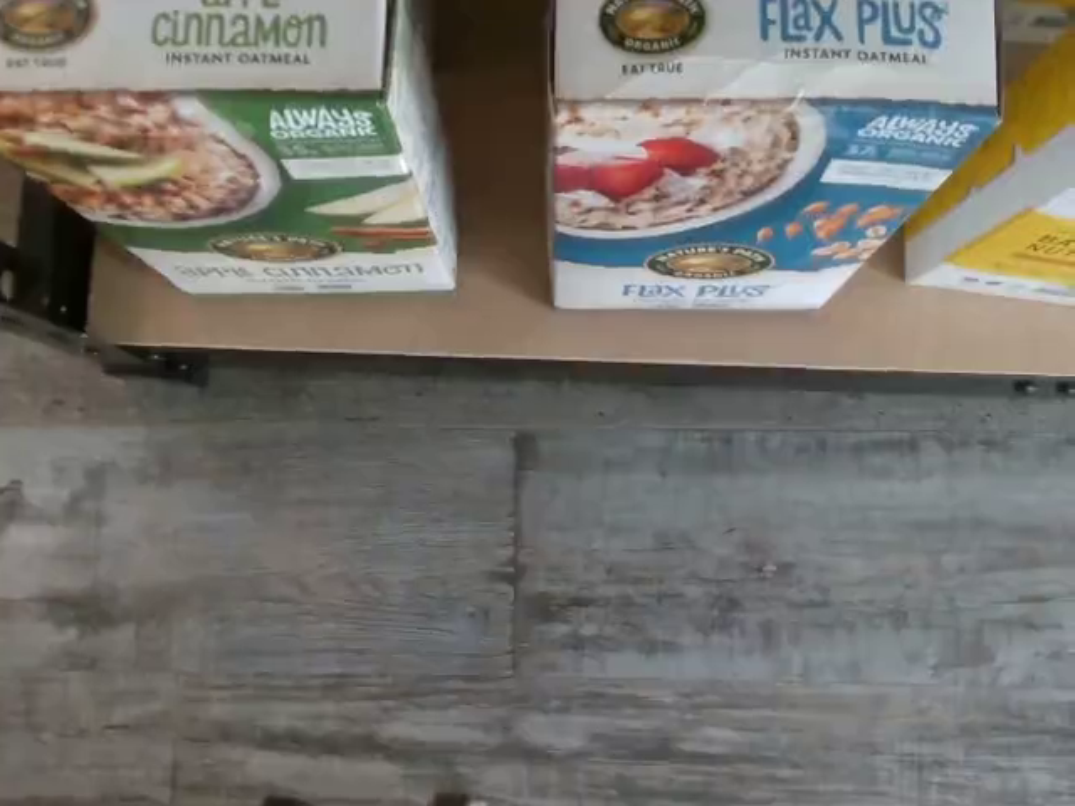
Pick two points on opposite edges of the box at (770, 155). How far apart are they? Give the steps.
Actual size ≈ 12.2 cm
Edges: (553, 155), (968, 155)
Apparent size = 968 - 553 = 415 px
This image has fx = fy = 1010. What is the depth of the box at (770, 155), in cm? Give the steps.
Depth = focal length * actual size / apparent size = 1010 * 12.2 / 415 = 29.7 cm
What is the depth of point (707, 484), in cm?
54.8
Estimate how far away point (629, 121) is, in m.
0.28
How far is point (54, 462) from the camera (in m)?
0.56
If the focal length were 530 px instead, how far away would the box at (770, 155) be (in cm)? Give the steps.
Depth = focal length * actual size / apparent size = 530 * 12.2 / 415 = 15.6 cm
